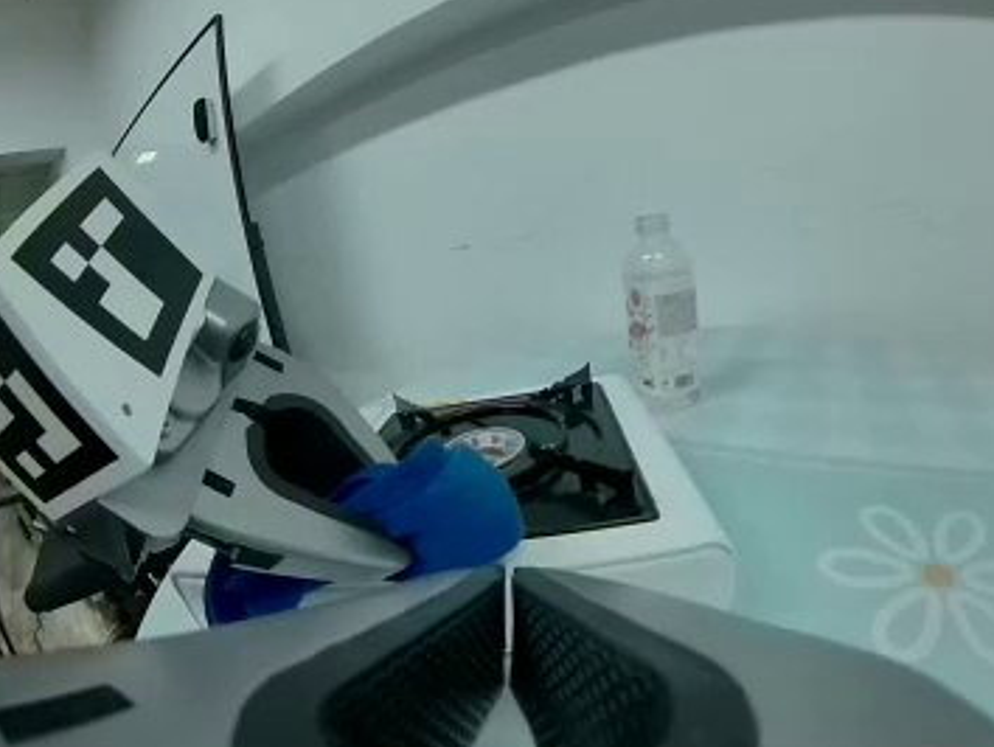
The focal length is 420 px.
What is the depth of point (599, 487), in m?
0.233
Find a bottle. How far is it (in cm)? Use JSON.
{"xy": [658, 268], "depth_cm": 45.8}
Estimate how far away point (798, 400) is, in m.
0.462
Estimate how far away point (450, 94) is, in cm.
90.3
